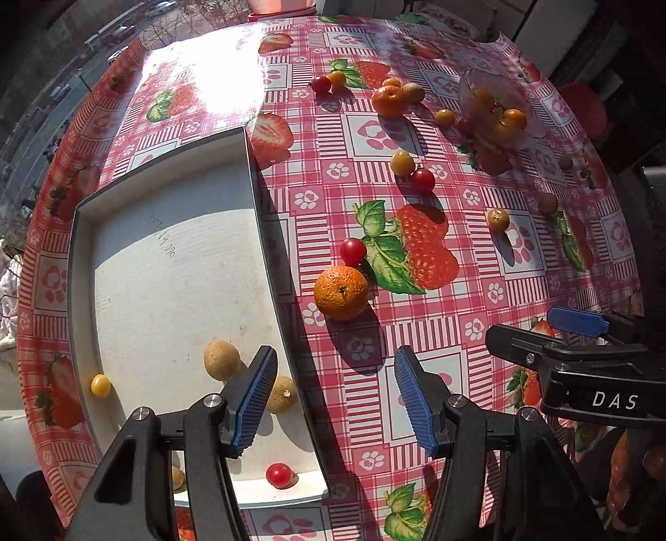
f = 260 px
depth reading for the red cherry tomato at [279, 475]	14.4 centimeters
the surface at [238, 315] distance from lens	17.8 centimeters
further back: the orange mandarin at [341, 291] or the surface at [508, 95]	the surface at [508, 95]
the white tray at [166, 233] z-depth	18.5 centimeters
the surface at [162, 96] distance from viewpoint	22.8 centimeters
